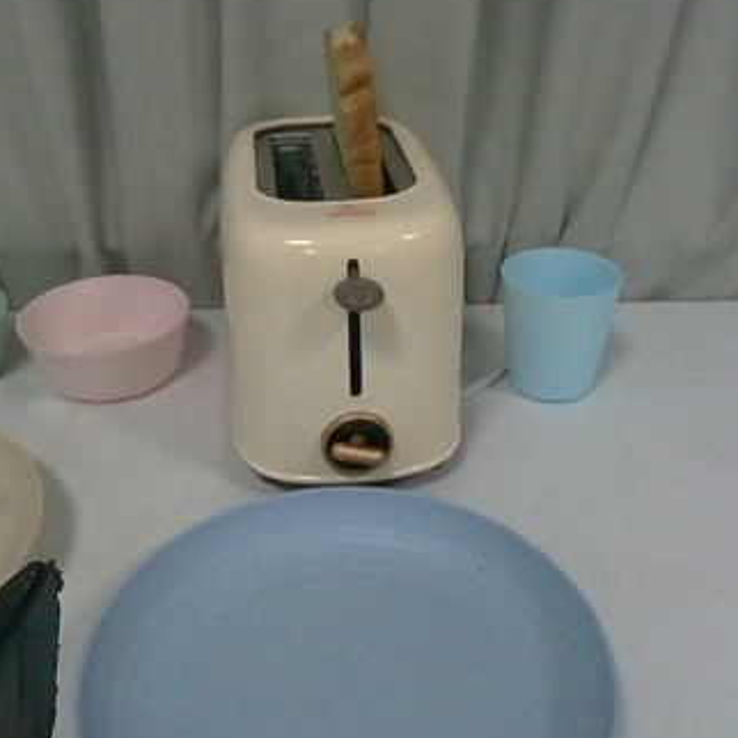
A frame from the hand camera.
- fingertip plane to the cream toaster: 33 cm
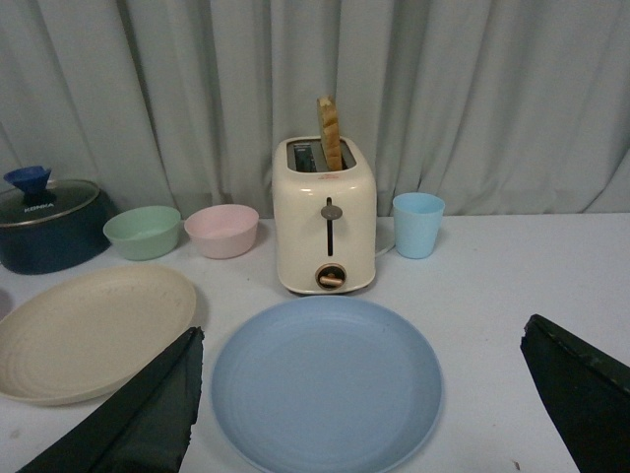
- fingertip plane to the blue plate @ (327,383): 19 cm
